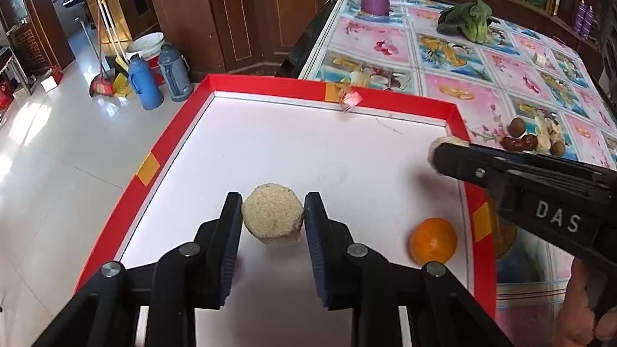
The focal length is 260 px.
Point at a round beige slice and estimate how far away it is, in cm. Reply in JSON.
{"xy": [273, 218], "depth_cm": 10.9}
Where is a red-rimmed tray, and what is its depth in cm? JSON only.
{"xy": [392, 104], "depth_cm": 23.4}
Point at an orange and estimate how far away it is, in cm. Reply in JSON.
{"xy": [433, 241], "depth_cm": 12.8}
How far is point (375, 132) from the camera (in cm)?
23.1
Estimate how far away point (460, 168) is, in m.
0.115
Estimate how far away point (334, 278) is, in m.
0.070
